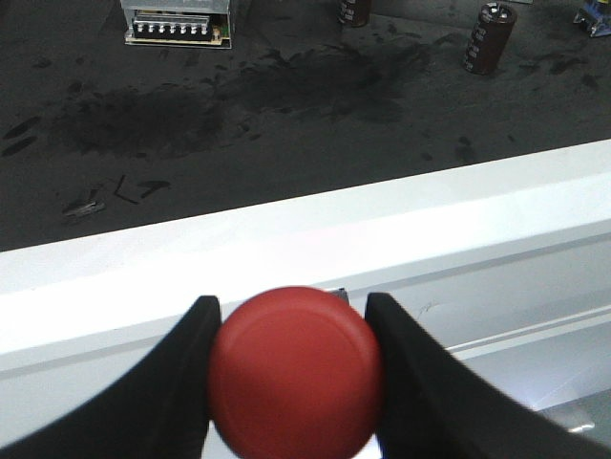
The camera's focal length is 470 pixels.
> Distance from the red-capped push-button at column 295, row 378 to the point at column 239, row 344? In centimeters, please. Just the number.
1.3
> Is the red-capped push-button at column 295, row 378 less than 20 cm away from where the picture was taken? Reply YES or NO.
YES
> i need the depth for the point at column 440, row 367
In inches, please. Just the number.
3.3
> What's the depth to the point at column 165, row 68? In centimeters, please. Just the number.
41.4
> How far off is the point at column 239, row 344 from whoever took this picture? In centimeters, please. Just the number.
9.6
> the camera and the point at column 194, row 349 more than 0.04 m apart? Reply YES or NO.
YES
